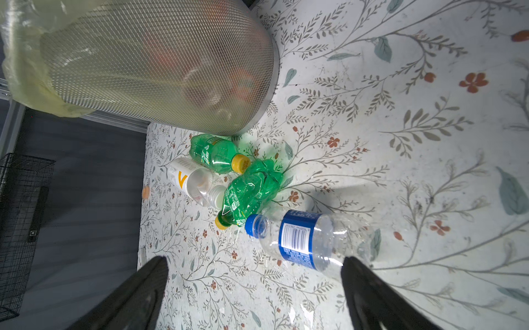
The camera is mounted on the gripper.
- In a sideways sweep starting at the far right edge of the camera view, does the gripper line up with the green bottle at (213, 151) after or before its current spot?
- After.
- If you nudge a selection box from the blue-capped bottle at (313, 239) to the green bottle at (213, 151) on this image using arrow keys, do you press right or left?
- Left.
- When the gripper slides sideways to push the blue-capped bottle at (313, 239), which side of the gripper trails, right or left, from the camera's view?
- Left.
